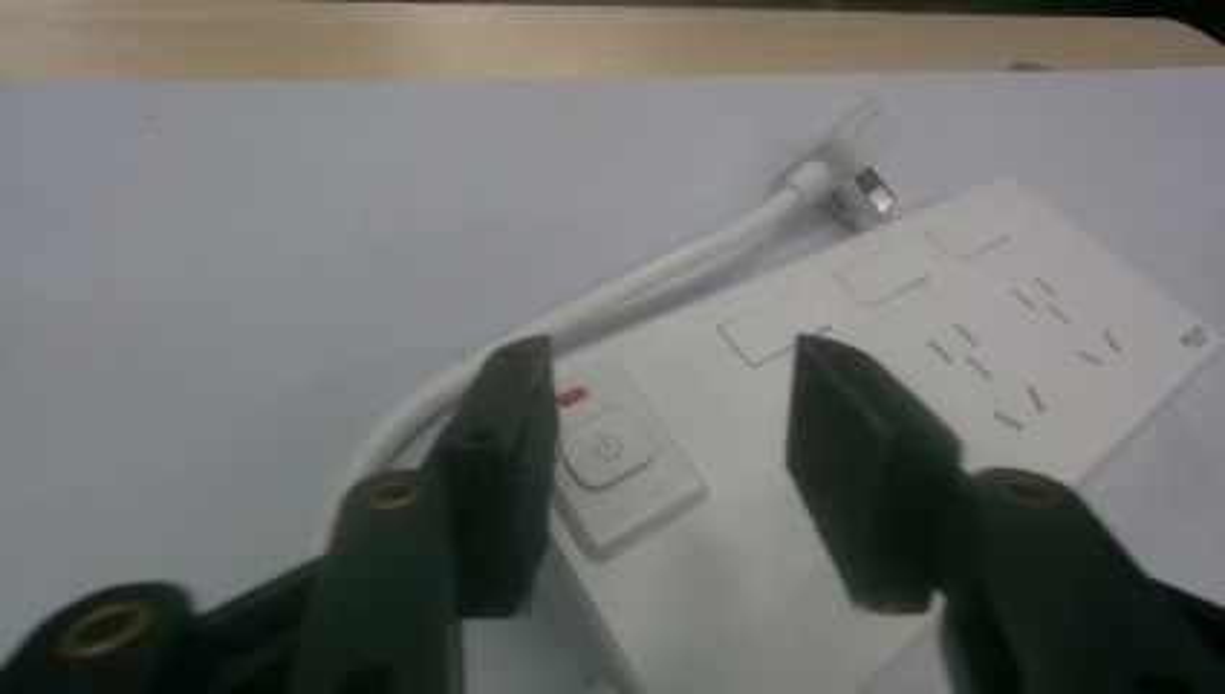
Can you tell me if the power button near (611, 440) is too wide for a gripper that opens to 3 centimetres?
No.
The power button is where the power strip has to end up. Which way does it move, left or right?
Left.
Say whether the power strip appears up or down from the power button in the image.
Up.
